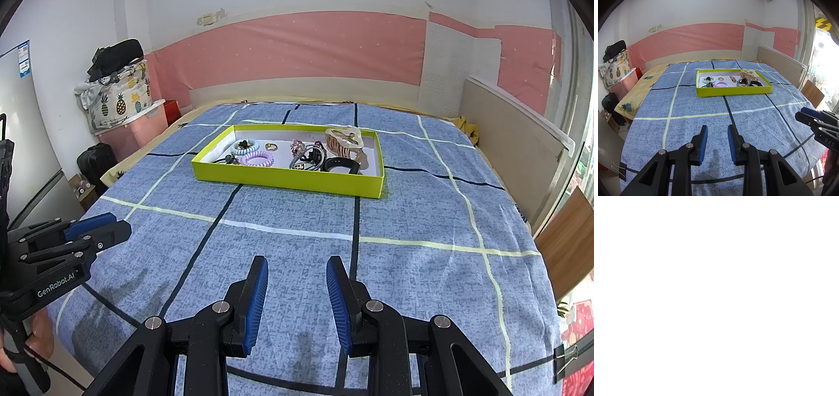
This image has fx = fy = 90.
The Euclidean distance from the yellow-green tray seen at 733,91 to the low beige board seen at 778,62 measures 109.2 centimeters.
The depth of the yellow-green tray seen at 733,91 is 28.7 centimeters.
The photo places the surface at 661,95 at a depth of 29.0 centimeters.
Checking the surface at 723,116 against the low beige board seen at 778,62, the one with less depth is the surface at 723,116.
